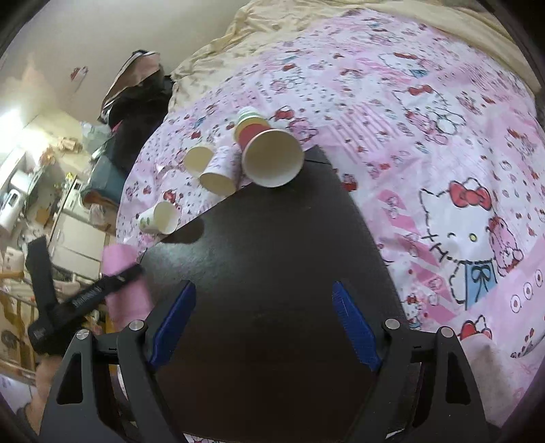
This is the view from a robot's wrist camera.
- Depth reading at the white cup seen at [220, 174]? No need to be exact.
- 33 centimetres
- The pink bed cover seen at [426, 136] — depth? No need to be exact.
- 20 centimetres
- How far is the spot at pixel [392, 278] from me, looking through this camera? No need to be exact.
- 18 centimetres
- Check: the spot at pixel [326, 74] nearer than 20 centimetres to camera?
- No
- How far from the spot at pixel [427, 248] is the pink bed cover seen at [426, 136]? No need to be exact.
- 16 centimetres
